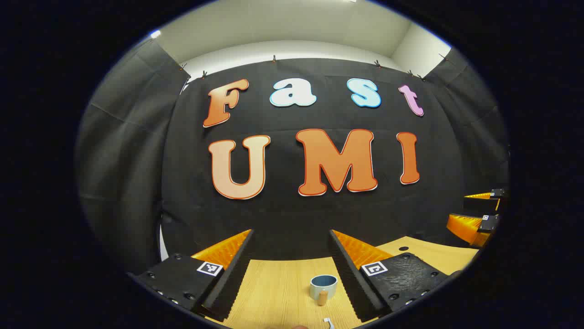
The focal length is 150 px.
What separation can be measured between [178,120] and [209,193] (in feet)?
1.682

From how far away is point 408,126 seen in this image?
56.7cm

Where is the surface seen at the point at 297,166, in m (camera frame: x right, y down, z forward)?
(0.025, -0.006, 0.578)

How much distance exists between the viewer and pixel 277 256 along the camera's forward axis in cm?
55.5

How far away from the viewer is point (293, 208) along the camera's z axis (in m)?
0.565

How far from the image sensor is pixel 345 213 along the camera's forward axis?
0.561 m

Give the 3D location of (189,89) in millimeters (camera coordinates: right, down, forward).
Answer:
(-646, -564, 623)

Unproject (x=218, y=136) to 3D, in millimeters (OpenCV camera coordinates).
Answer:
(-332, -162, 590)

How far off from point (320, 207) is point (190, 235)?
69.6cm

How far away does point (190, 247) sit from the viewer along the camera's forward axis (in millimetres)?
558

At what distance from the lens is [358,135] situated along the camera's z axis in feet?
1.900

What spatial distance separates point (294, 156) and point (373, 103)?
52.8cm

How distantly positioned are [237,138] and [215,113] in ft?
0.702

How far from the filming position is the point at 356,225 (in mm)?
562

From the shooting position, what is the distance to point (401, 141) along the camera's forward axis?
0.541 metres

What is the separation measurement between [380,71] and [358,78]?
255 mm

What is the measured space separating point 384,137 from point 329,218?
498 mm

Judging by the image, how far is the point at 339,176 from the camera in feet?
1.856
